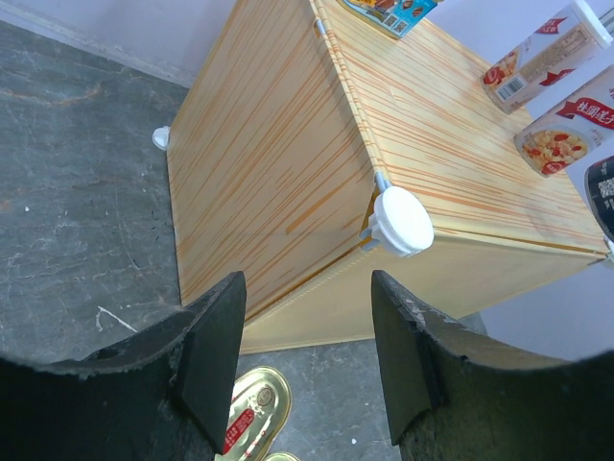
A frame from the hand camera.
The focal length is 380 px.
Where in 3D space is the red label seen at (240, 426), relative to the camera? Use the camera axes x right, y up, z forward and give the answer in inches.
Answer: (-2.8, -7.5, 14.1)
